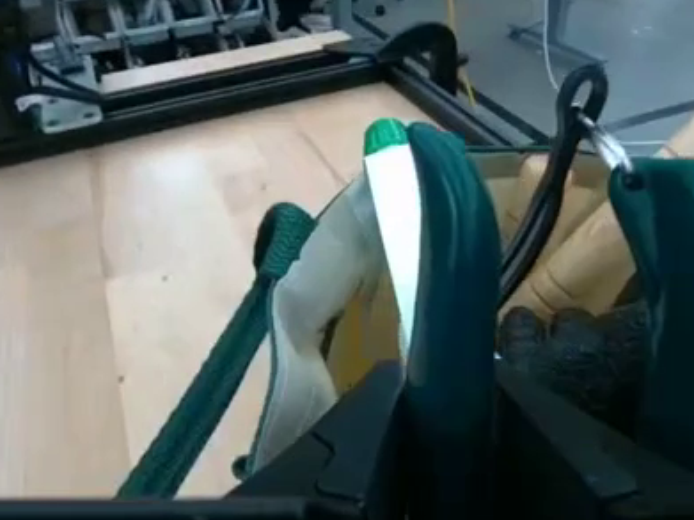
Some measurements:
the wooden tool handle at (579, 279) forward distance from tips along the gripper's pointing direction (centimeters): 6.1
the wooden tool handle at (579, 279) horizontal side vs hand: right
